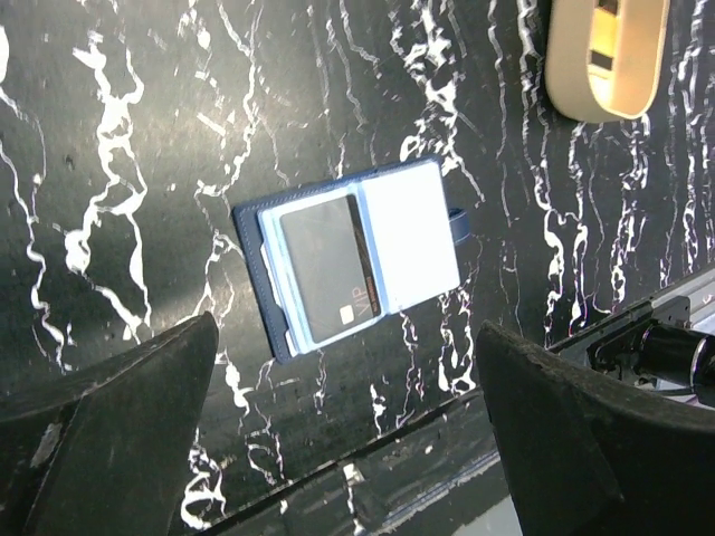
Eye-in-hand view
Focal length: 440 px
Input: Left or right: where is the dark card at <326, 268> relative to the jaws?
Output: left
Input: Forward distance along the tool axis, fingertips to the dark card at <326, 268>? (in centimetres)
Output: 10
